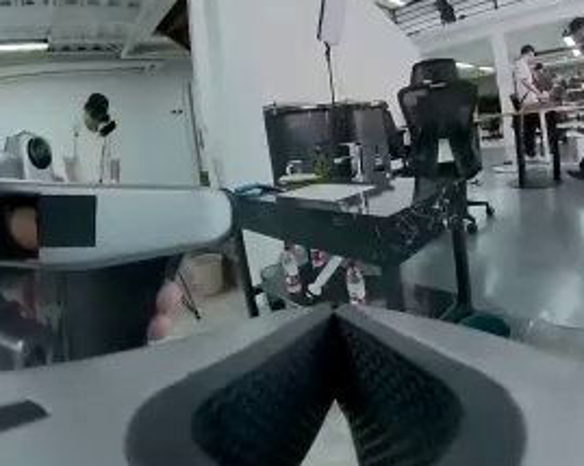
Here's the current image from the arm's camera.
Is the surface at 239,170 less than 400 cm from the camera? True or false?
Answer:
true
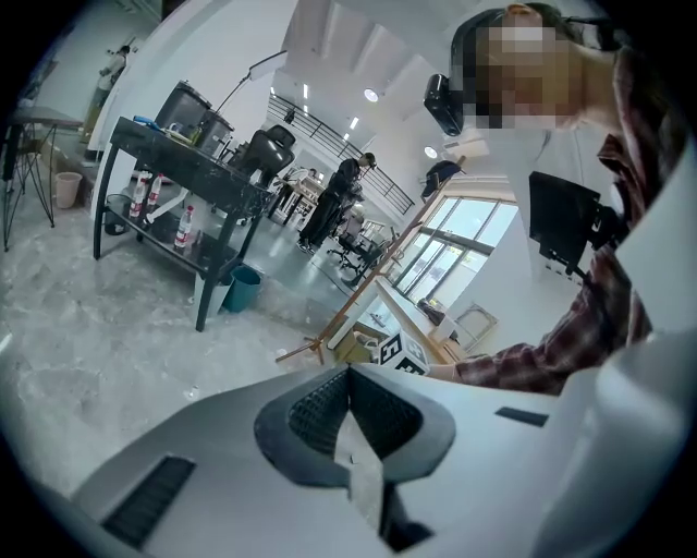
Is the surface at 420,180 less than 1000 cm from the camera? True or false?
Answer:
true
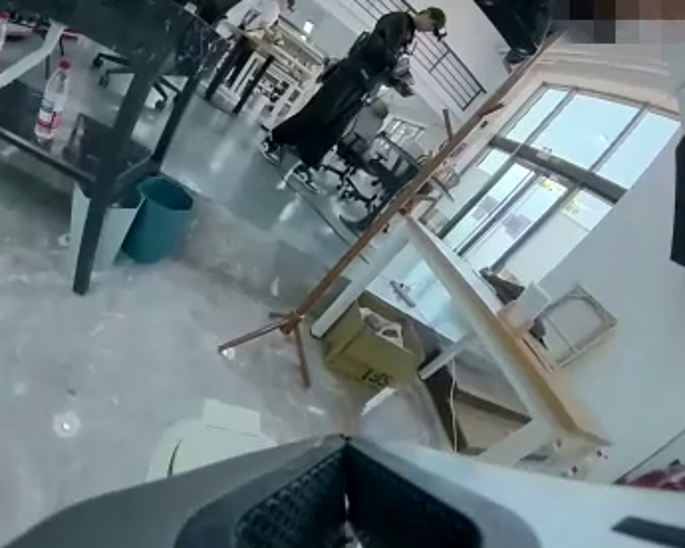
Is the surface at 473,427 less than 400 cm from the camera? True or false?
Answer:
true
